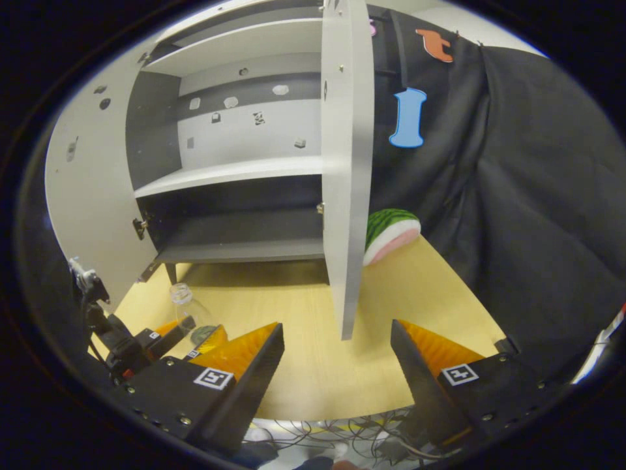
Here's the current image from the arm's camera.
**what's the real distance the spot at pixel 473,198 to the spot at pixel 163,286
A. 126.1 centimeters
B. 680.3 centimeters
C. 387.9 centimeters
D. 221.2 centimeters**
A

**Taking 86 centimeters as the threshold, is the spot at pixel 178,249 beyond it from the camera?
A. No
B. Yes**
A

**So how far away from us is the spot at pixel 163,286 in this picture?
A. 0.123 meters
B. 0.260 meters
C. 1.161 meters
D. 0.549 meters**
D

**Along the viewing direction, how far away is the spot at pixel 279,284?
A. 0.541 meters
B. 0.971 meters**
A

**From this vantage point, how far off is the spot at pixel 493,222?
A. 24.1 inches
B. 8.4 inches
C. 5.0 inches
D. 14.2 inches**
A

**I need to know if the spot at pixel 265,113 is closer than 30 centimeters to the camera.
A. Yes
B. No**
B

